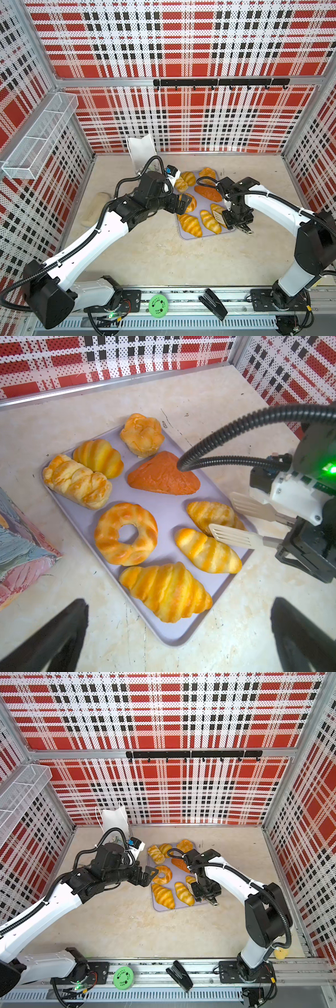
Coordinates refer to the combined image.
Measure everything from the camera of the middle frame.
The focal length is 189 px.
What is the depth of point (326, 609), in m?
0.38
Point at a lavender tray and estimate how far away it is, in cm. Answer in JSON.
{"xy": [168, 510], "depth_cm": 37.9}
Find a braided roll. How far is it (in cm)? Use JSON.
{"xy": [76, 482], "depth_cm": 31.2}
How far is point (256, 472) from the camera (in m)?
0.25
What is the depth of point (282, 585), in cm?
37.6
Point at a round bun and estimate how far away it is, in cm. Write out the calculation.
Pixel: (142, 434)
Edge pixels: (125, 424), (160, 445)
Apparent size = sqrt((160 - 125)^2 + (445 - 424)^2) = 41 px
Physical size: about 8.3 cm
Distance from the camera = focal length * physical size / apparent size = 189 * 8.3 / 41 = 38.3 cm
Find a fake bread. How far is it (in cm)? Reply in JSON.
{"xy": [165, 591], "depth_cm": 27.7}
